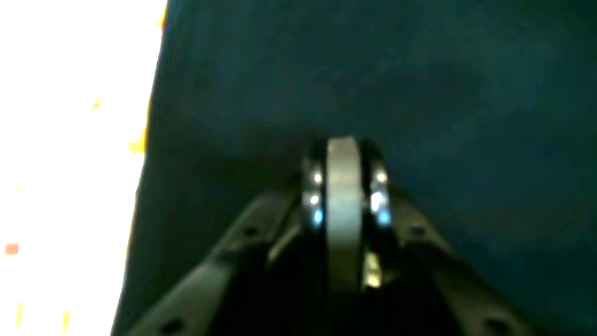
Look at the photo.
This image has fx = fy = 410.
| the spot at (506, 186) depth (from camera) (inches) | 4.2 |
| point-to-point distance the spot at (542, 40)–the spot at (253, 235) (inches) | 3.7 |
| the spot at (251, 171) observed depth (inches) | 5.4 |
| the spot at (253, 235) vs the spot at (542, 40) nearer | spot at (253, 235) |
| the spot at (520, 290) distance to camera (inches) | 4.0 |
